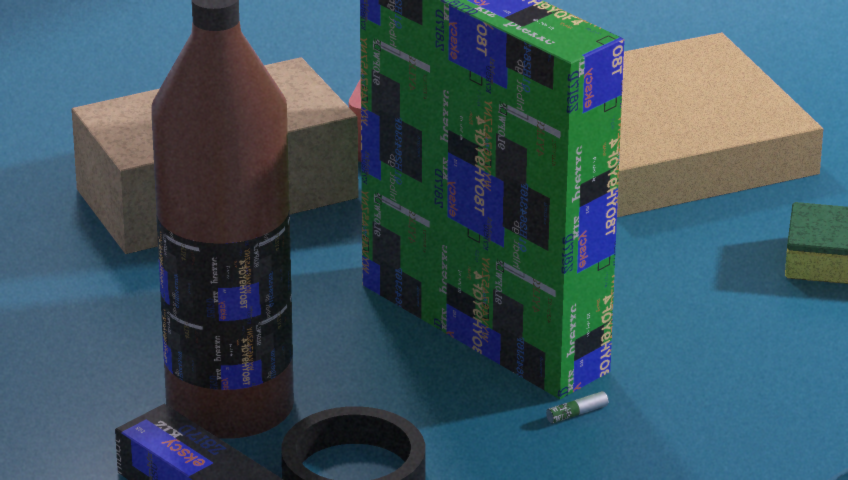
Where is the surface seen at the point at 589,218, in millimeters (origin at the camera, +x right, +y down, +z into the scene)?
(111, -14, 2033)

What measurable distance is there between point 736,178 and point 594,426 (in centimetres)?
33.6

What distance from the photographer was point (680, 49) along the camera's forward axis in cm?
244.0

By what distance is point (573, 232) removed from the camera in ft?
6.648

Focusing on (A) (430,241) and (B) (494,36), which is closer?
(B) (494,36)

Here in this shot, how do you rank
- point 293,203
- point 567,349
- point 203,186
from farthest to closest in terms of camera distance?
1. point 293,203
2. point 567,349
3. point 203,186

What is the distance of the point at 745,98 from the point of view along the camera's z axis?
237.1cm

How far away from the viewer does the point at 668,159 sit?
2.290 m

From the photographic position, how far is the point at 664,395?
209.7 centimetres

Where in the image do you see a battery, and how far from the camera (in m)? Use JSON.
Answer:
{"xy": [577, 407], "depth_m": 2.069}

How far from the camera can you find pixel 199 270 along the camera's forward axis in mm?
1984

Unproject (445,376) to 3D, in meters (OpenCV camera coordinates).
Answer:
(0.015, 0.095, 2.116)

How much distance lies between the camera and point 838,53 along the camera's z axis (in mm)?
2524

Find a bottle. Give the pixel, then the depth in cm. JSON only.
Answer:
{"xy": [224, 231], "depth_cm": 196.6}

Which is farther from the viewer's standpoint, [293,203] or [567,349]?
[293,203]

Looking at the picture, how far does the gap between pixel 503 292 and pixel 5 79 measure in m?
0.580

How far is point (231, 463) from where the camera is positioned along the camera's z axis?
77.32 inches

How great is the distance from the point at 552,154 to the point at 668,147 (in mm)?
322

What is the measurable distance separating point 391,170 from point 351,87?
13.55 inches
